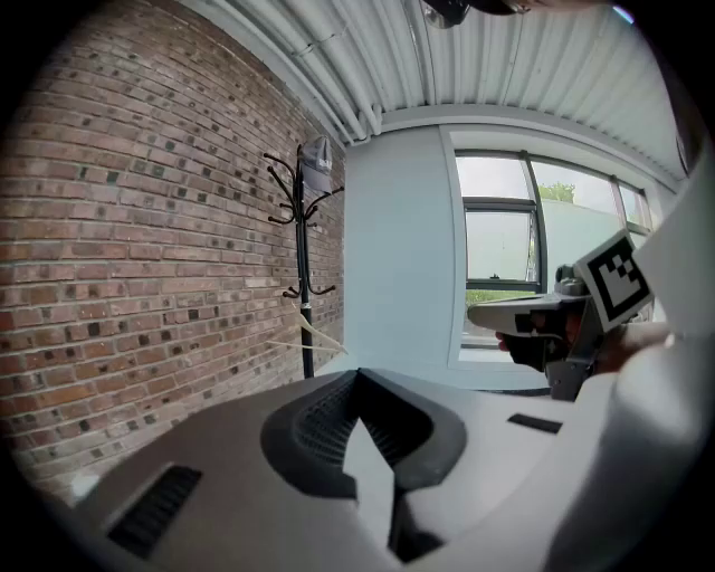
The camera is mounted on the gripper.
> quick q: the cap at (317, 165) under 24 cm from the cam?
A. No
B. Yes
A
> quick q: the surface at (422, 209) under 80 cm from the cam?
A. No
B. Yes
A
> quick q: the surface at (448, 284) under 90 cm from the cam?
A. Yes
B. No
B
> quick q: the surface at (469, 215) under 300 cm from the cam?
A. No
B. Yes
B
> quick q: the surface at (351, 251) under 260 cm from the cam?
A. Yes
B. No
A
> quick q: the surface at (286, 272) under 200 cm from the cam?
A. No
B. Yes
B
